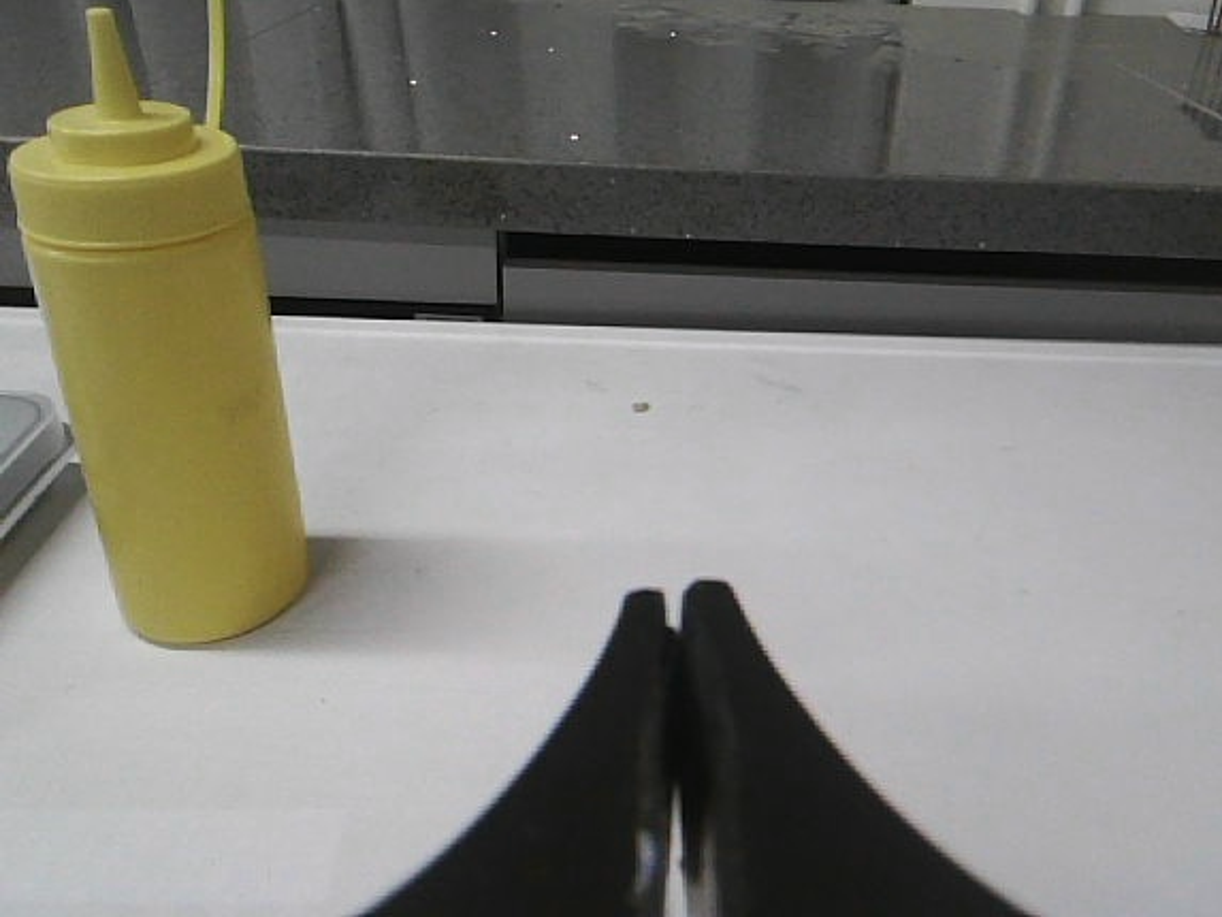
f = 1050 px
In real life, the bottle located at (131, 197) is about 19.8 centimetres long.
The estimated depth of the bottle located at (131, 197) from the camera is 28.4 centimetres.
